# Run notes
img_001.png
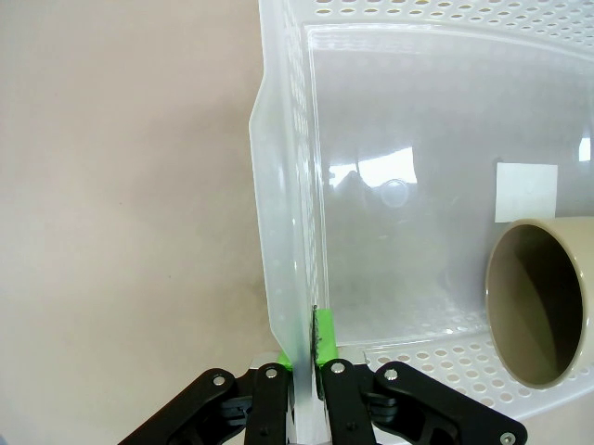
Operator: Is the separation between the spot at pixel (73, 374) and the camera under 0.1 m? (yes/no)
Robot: No.
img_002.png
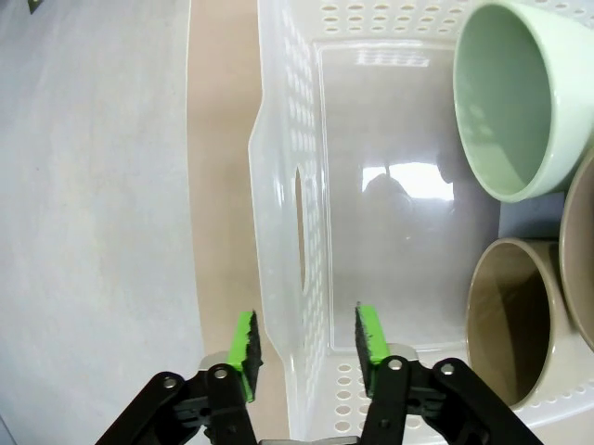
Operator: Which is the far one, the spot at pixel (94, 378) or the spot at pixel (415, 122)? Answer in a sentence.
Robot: The spot at pixel (94, 378) is deeper.
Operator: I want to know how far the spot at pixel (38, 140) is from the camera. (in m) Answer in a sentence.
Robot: It's roughly 0.997 m from the lens.
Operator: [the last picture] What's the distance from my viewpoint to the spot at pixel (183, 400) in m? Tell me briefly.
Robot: Estimated at 0.089 m.
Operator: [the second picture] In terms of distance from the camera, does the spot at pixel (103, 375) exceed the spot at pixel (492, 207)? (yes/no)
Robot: Yes.
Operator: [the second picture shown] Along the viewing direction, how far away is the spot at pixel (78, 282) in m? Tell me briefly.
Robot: Somewhere near 1.057 m.
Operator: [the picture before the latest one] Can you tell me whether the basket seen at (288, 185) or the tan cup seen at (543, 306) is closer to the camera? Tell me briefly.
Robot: The basket, it seems.
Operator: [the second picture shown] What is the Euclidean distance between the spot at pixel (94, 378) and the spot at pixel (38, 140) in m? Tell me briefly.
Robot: Roughly 1.003 m in a straight line.
